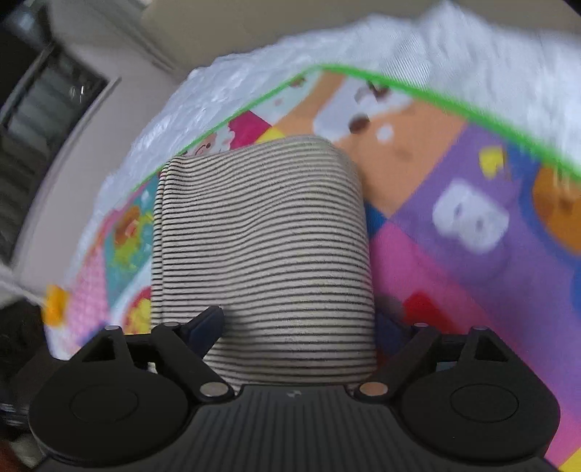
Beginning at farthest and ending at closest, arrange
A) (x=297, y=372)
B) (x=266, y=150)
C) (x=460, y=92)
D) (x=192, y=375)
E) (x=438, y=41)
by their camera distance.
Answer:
(x=438, y=41) → (x=460, y=92) → (x=266, y=150) → (x=297, y=372) → (x=192, y=375)

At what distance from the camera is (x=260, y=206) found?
14.6 centimetres

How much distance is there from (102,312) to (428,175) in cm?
48.1

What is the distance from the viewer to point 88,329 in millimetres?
345

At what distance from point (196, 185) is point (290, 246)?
81mm

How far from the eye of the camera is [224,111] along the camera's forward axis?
40.5 cm

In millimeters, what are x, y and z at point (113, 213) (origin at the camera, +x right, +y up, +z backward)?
(-395, 70, -484)

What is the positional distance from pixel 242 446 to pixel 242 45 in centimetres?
72.4

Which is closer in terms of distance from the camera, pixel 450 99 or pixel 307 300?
pixel 307 300

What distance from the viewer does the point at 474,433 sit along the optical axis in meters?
0.035

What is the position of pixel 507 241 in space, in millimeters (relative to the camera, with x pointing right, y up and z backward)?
(125, 3, -123)

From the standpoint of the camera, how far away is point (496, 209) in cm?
13.1

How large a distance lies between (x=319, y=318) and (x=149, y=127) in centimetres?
81.1

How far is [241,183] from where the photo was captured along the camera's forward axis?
156mm

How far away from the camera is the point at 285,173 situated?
0.145 metres

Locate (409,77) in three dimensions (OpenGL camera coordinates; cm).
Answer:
(12.0, 17.8, -22.4)

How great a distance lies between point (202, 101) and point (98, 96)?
1.325m

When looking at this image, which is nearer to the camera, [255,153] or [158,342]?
[158,342]

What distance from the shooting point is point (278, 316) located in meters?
0.120

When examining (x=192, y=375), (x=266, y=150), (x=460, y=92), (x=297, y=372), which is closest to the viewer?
(x=192, y=375)

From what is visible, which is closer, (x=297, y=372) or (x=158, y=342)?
(x=158, y=342)

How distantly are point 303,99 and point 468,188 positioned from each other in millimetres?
219

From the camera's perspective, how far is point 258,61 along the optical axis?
44.8 cm
